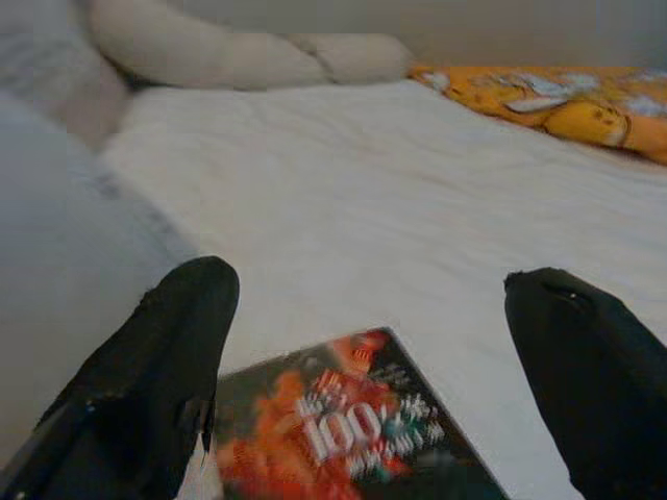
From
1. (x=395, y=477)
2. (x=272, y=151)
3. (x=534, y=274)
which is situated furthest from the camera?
(x=272, y=151)

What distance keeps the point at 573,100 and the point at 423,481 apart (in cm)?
81.8

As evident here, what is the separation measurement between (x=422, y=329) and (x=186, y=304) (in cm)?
28.4

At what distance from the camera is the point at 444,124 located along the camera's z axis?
81.4 centimetres

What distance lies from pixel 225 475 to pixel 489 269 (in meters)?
0.300

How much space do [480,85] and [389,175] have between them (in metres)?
0.574

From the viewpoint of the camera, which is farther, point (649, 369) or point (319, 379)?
point (319, 379)

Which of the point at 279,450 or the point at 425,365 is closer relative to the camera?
the point at 279,450

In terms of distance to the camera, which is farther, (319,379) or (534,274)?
(319,379)

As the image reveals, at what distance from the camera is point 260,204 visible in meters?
0.499

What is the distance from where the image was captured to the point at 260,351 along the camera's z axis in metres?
0.302

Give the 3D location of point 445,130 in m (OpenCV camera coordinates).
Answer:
(0.201, -0.225, 0.788)

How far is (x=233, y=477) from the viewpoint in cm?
22.5

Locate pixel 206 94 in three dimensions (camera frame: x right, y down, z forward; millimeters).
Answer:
(-263, -321, 863)

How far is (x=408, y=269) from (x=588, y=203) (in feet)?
1.013

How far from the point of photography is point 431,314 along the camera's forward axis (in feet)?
1.167

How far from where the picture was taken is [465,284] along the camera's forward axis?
0.394 metres

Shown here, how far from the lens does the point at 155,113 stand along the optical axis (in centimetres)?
77.7

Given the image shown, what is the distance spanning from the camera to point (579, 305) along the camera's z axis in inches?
2.98

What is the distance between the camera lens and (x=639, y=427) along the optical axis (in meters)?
0.062

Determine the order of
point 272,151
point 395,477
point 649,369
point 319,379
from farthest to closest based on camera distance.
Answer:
point 272,151 > point 319,379 > point 395,477 > point 649,369

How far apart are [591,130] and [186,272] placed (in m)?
0.876

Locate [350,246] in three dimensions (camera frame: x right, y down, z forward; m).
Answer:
(0.014, -0.006, 0.434)
